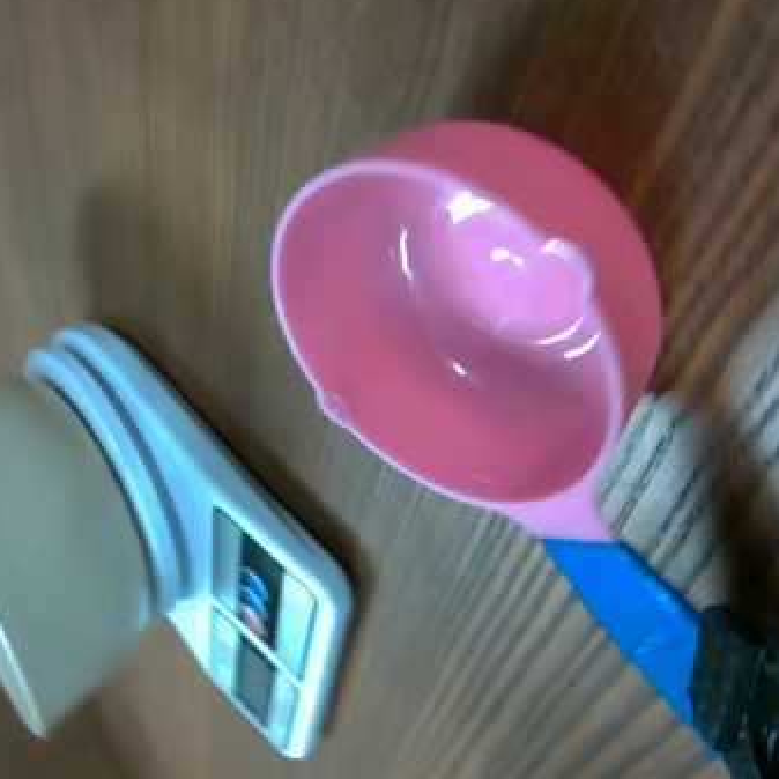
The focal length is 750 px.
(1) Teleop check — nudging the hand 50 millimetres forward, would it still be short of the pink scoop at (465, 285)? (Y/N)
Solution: Y.
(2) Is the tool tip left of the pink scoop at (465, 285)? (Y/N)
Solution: Y.
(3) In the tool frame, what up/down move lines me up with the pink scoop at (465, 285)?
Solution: Up: 20 millimetres.
